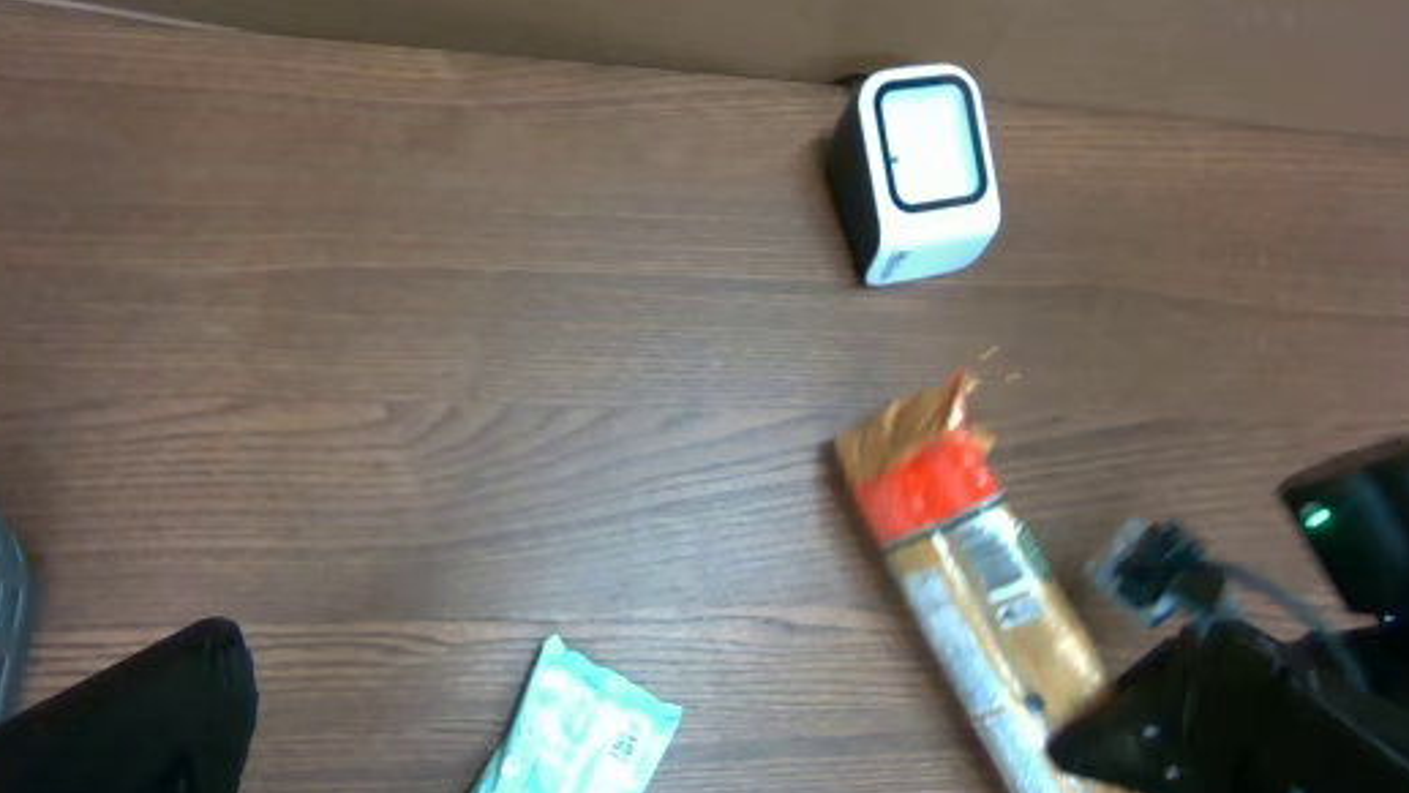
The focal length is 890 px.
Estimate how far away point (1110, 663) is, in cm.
55.4
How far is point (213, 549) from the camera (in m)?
0.47
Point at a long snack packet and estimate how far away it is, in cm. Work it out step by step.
Position in the image: (1004, 628)
Edges: (947, 672), (1071, 610)
Size in pixels = sqrt((1071 - 947)^2 + (672 - 610)^2) = 139 px
Real size ≈ 7.5 cm
Distance = focal length * real size / size in pixels = 890 * 7.5 / 139 = 48.0 cm
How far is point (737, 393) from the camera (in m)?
0.56
